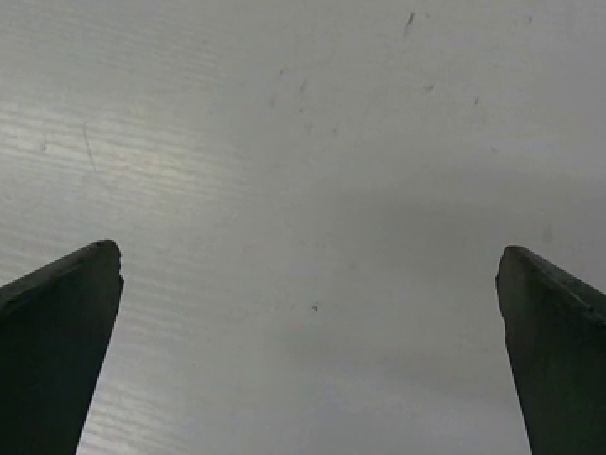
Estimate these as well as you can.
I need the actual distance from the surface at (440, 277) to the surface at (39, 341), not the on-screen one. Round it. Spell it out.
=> seventeen centimetres
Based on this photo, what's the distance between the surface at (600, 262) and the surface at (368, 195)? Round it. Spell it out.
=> nine centimetres
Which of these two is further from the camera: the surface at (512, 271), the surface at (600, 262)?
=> the surface at (600, 262)
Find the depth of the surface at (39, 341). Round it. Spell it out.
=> eleven centimetres
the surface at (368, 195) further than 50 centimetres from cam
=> nope
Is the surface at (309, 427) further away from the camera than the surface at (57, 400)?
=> yep
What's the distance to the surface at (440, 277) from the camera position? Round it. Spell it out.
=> twenty-six centimetres
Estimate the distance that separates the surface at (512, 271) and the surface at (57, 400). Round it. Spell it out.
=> nine centimetres
